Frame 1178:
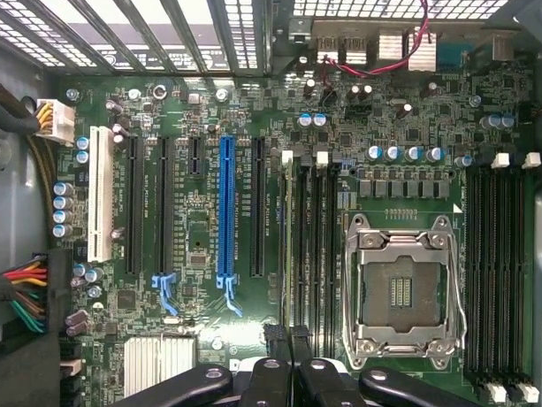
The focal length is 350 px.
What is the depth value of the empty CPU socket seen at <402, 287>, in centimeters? 23.2 centimetres
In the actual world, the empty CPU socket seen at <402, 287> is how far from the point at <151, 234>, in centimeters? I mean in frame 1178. 17.2 centimetres
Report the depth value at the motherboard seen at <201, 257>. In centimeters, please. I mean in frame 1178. 23.4 centimetres
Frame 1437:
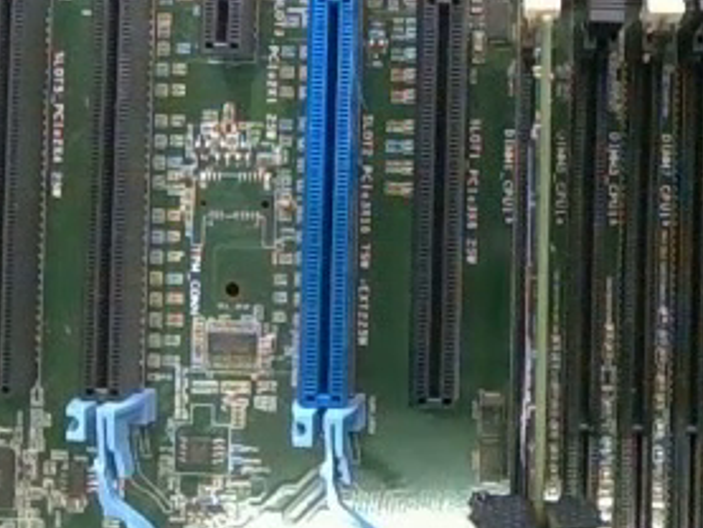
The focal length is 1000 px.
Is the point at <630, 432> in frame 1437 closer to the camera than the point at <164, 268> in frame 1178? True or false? true
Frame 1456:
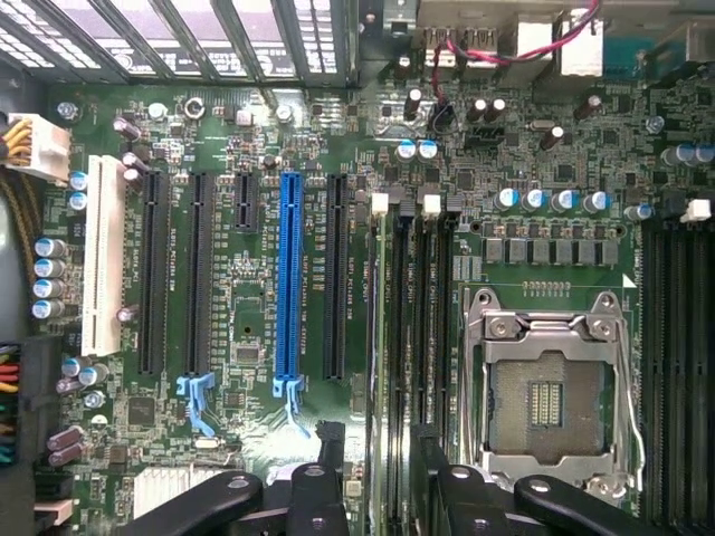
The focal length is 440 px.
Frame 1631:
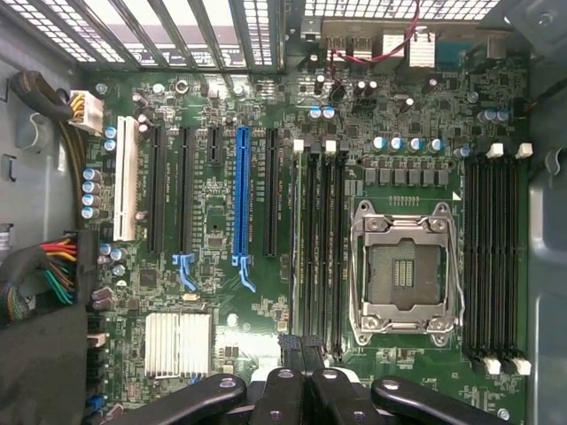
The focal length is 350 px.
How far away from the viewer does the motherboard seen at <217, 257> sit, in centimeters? 25.3 centimetres
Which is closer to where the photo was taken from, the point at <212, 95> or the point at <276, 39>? the point at <276, 39>
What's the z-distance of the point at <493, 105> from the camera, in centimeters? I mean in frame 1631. 25.6 centimetres
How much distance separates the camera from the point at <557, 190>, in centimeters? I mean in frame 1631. 23.3 centimetres
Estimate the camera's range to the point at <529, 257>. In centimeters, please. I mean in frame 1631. 25.3 centimetres
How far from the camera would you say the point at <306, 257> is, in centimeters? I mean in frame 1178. 23.2 centimetres
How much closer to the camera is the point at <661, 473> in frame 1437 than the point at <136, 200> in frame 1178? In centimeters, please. 3.8 centimetres
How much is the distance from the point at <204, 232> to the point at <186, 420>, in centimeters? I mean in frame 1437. 3.7 centimetres
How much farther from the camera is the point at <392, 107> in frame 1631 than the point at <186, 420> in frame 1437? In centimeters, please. 5.1 centimetres
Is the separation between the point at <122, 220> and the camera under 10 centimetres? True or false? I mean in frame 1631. false
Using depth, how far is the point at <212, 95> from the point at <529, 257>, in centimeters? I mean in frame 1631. 26.1 centimetres
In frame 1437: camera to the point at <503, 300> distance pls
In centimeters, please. 19.5 centimetres
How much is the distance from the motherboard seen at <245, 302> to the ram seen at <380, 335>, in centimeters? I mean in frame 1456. 6.4 centimetres
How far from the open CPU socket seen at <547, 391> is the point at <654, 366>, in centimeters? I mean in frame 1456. 5.0 centimetres
